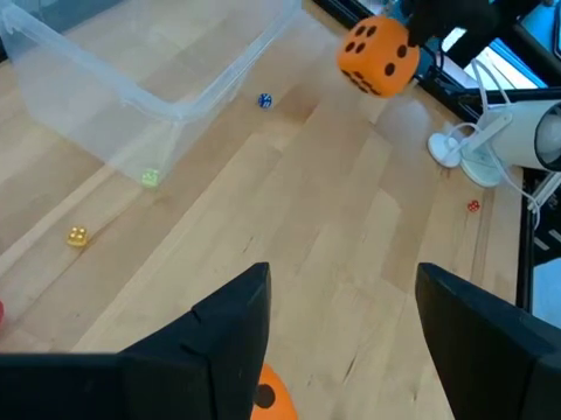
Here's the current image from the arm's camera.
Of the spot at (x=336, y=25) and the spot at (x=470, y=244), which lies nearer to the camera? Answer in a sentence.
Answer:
The closer one is the spot at (x=470, y=244).
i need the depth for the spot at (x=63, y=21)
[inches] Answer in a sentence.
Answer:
Its depth is about 17.8 inches.
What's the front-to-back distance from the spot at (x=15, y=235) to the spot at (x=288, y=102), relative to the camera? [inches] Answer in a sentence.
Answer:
That's about 9.1 inches.
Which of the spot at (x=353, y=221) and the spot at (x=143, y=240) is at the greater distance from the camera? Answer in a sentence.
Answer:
The spot at (x=353, y=221) is further.
